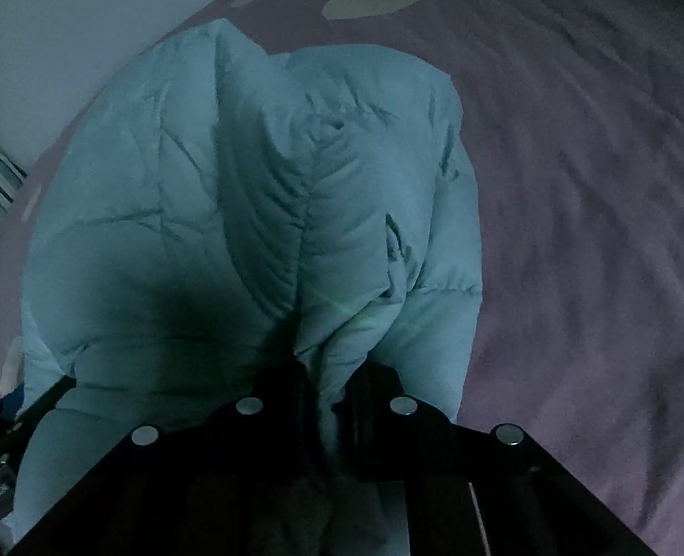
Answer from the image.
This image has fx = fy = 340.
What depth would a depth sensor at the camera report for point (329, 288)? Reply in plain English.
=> Roughly 104 mm from the viewpoint.
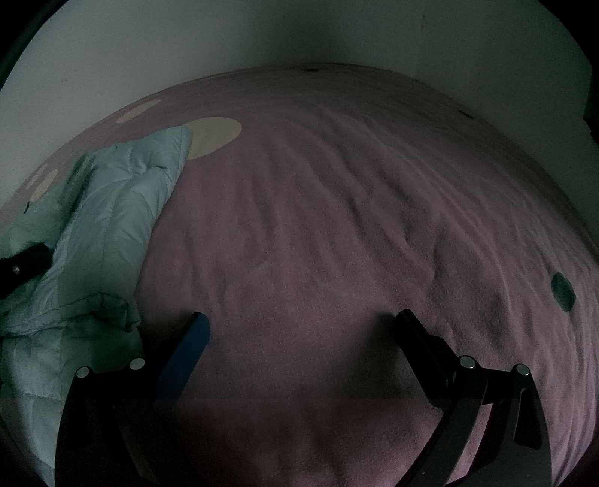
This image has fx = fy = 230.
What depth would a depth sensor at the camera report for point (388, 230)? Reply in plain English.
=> Roughly 152 mm from the viewpoint.
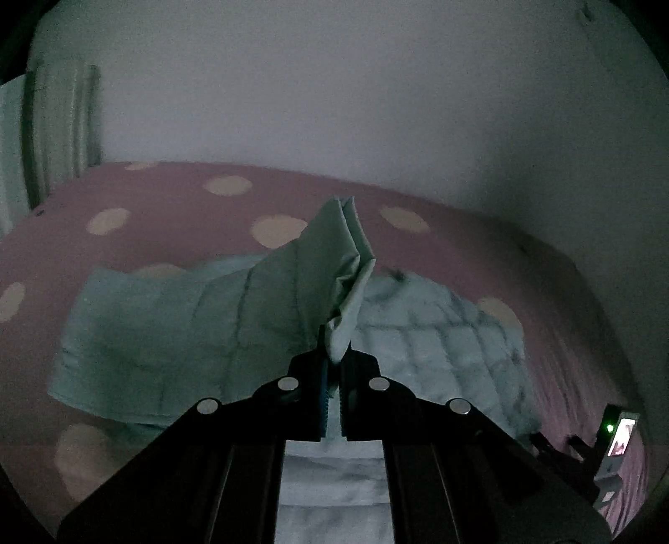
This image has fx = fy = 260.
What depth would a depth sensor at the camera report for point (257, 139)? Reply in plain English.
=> Roughly 568 mm from the viewpoint.
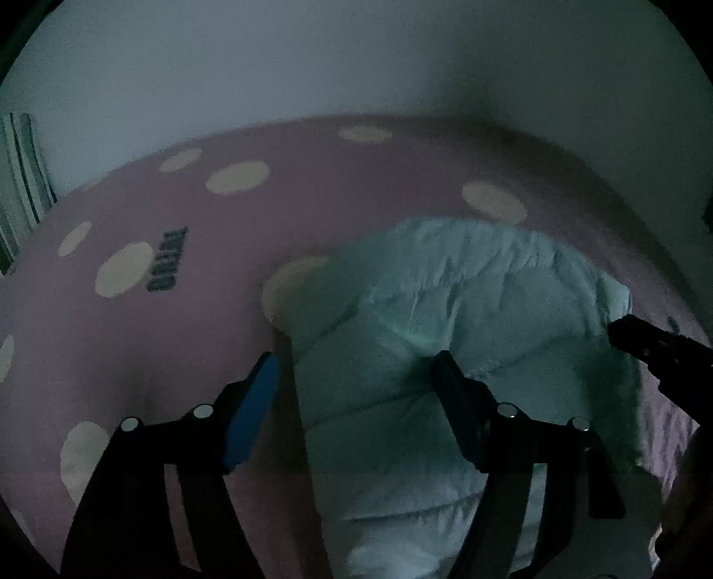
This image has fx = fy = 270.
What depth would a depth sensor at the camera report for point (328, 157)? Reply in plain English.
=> Roughly 419 mm from the viewpoint.
